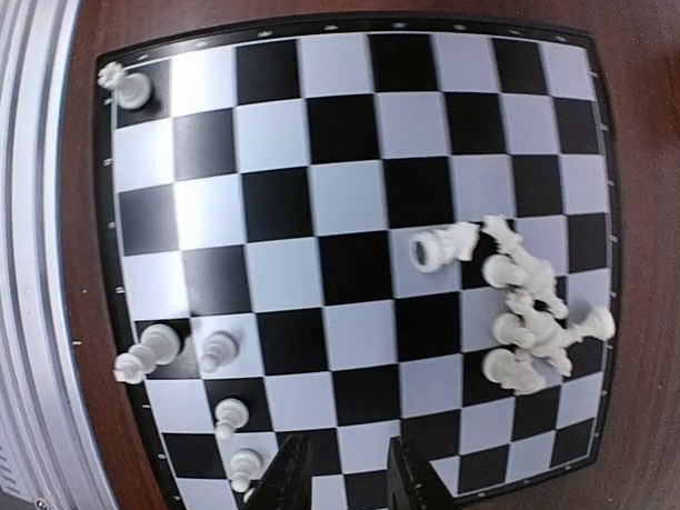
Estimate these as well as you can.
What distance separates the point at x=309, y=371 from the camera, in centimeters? 17.1 centimeters.
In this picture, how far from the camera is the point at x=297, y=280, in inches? 6.6 inches.
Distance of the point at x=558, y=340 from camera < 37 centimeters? Yep.
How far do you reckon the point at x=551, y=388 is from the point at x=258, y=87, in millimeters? 218 millimeters.
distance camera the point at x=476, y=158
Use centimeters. 16.6 centimeters.
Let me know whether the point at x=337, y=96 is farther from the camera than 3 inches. Yep.
